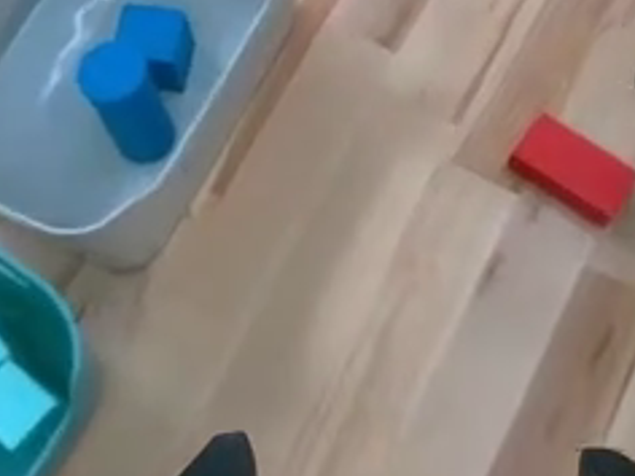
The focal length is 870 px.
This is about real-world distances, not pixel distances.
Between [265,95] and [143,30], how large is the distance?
0.214 feet

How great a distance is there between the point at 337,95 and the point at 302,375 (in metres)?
0.147

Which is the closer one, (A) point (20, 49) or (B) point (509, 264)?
(B) point (509, 264)

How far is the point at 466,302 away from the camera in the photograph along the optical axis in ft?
1.376

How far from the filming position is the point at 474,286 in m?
0.422

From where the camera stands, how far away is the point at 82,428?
16.18 inches

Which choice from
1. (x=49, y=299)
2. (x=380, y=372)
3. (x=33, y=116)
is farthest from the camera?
(x=33, y=116)

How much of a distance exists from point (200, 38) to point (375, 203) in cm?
12.6

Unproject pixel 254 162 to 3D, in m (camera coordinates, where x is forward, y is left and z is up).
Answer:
(0.451, 0.030, 0.036)

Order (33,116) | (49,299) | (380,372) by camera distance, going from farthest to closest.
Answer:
(33,116) > (380,372) > (49,299)

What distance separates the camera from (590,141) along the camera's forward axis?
0.444 m

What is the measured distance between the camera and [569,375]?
15.90 inches

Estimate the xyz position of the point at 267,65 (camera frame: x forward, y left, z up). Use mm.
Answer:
(460, 23, 86)

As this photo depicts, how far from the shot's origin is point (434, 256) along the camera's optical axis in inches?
16.85

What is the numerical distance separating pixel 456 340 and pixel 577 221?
87mm

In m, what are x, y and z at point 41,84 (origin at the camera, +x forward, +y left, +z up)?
(0.468, 0.137, 0.075)

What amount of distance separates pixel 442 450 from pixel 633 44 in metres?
0.239

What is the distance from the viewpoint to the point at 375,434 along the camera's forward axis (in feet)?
1.315

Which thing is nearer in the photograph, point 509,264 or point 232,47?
point 509,264

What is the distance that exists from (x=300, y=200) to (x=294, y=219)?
10 millimetres

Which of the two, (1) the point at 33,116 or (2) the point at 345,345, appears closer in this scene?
(2) the point at 345,345

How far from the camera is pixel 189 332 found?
0.423m

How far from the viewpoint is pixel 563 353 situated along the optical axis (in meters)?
0.408
